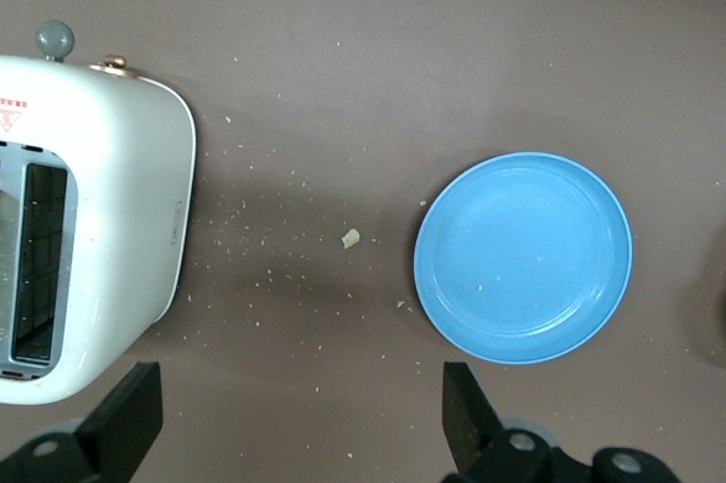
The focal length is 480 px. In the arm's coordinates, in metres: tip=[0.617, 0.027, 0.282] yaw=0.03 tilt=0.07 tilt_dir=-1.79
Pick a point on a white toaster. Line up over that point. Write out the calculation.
White toaster: pixel (107, 211)
Spot straight below the gripper: (328, 208)
Offset right in the picture ≈ -0.129 m
Offset up in the picture ≈ 0.032 m
Picture right, in the arm's axes = (cos(yaw), sin(yaw)) = (cos(0.03), sin(0.03)) = (1.000, 0.030)
Picture up, in the arm's axes = (-sin(yaw), cos(yaw)) = (-0.030, 1.000)
Move = offset right × picture right + offset up × picture up = -0.129 × (1.000, 0.030) + 0.032 × (-0.030, 1.000) = (-0.130, 0.028) m
New position = tip + move = (0.617, 0.027) + (-0.130, 0.028) = (0.487, 0.055) m
Length of the move = √((-0.130)² + 0.028²) = 0.133 m
Lined up before the move (within 0.02 m)? 0.133 ≥ 0.02, so no
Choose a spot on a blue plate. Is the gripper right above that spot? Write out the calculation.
Blue plate: pixel (523, 256)
Spot straight below the gripper: (328, 208)
Offset right in the picture ≈ 0.184 m
Offset up in the picture ≈ -0.050 m
Picture right, in the arm's axes = (cos(yaw), sin(yaw)) = (cos(0.03), sin(0.03)) = (1.000, 0.030)
Picture up, in the arm's axes = (-sin(yaw), cos(yaw)) = (-0.030, 1.000)
Move = offset right × picture right + offset up × picture up = 0.184 × (1.000, 0.030) + (-0.050) × (-0.030, 1.000) = (0.185, -0.044) m
New position = tip + move = (0.617, 0.027) + (0.185, -0.044) = (0.802, -0.017) m
Length of the move = √(0.185² + (-0.044)²) = 0.190 m
Lined up (within 0.02 m)? 0.190 ≥ 0.02, so no
